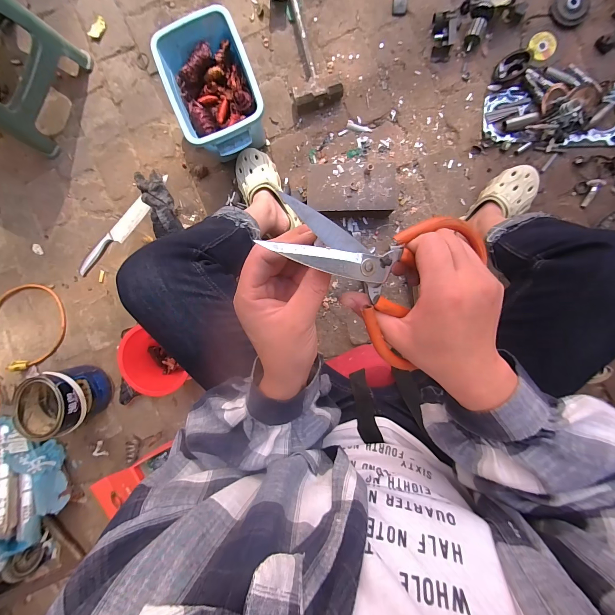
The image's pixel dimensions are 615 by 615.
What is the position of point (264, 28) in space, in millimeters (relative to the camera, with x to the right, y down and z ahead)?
(-110, -719, 732)

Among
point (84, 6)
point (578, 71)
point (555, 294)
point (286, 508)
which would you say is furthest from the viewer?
point (84, 6)

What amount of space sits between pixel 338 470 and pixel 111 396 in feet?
2.85

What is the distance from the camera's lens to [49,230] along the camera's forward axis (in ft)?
2.70

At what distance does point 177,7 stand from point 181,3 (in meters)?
0.01

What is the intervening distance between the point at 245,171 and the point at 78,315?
649 mm

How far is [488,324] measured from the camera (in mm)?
218

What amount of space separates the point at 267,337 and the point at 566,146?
882mm

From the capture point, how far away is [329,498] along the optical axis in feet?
0.79

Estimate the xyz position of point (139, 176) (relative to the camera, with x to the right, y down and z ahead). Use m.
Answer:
(-0.371, -0.288, 0.626)

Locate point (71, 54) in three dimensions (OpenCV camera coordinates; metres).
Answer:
(-0.598, -0.639, 0.719)

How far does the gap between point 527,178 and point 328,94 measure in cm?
50.4

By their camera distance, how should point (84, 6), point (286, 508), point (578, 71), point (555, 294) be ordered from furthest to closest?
point (84, 6) > point (578, 71) > point (555, 294) > point (286, 508)

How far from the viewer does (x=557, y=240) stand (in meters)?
0.37

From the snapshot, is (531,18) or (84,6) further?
(84,6)

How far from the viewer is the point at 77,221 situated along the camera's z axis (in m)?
0.81

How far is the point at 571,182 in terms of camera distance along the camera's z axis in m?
0.69

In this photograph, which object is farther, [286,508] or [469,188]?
[469,188]

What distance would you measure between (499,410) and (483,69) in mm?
837

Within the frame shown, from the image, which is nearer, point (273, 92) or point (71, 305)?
point (273, 92)

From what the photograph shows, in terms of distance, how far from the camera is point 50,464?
832 mm

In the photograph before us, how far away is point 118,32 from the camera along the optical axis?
2.460 ft

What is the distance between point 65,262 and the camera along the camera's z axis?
2.709ft
